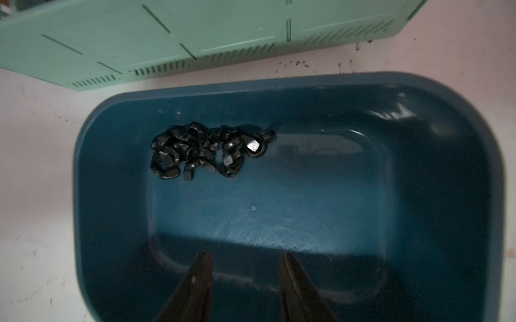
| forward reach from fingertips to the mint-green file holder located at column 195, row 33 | 9.2 cm |
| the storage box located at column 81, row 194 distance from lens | 13.2 cm |
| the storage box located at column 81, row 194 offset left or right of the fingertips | left: 12.4 cm |
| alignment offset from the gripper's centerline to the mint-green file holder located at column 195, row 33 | left: 4.0 cm and up: 10.6 cm |
